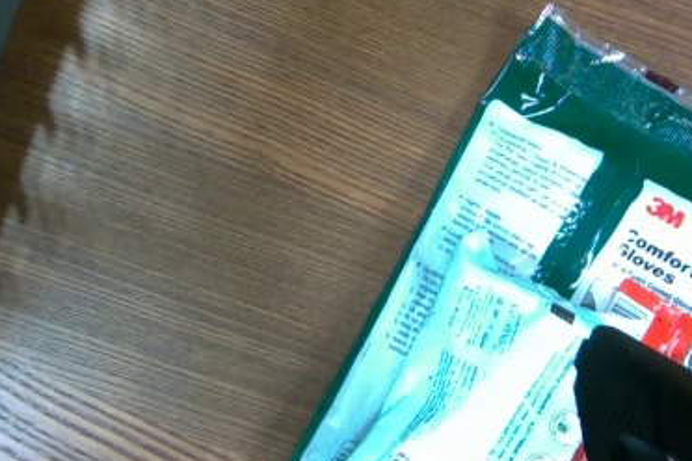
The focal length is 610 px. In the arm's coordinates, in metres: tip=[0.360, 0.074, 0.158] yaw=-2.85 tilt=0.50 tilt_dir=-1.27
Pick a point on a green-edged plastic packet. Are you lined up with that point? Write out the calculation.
Green-edged plastic packet: pixel (616, 194)
Where the gripper would land: (263, 244)
Gap right in the picture: about 0.149 m
Gap up in the picture: about 0.023 m
Picture right, in the arm's axes = (cos(yaw), sin(yaw)) = (cos(-2.85), sin(-2.85)) = (-0.958, -0.287)
Picture up, in the arm's axes = (-sin(yaw), cos(yaw)) = (0.287, -0.958)
Move = gap right * picture right + gap up * picture up = 0.149 * (-0.958, -0.287) + 0.023 * (0.287, -0.958) = (-0.136, -0.065) m
Goal = tip + move = (0.360, 0.074) + (-0.136, -0.065) = (0.224, 0.009) m
Distance to move = sqrt((-0.136)^2 + (-0.065)^2) = 0.151 m
Lined up (within 0.02 m)? 0.151 >= 0.02, so no
